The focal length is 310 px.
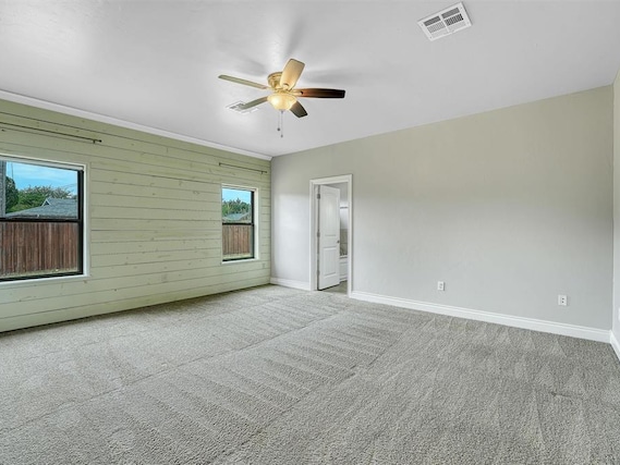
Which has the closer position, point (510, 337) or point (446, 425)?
point (446, 425)

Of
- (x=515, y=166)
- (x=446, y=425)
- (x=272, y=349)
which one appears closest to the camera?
(x=446, y=425)

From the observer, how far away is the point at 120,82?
3.20 m

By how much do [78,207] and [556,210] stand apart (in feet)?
19.2

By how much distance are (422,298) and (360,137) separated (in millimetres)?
2739

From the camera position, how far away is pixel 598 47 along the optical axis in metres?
2.58

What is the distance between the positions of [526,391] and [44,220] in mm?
5302

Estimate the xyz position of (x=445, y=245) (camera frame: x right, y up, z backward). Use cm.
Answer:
(188, -18, -437)

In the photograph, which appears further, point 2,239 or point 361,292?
point 361,292

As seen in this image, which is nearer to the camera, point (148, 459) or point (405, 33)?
point (148, 459)

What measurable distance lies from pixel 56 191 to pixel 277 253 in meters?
3.71

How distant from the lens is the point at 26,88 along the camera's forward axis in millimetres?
3362

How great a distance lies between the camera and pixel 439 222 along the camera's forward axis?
442 cm

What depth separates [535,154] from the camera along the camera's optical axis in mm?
3687

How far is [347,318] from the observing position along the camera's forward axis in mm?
4258

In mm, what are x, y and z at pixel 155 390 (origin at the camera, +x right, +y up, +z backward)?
(-1171, -1197, -2373)

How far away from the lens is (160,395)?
2.30 m

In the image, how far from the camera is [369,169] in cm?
513

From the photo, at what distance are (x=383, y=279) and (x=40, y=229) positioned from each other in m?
4.67

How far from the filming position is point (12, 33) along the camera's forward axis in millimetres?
2392

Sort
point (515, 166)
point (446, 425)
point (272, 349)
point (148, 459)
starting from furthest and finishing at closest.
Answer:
point (515, 166) > point (272, 349) > point (446, 425) > point (148, 459)

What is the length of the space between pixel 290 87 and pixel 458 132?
2.62 m

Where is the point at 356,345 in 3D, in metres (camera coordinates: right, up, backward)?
(0.49, -1.19, -3.30)
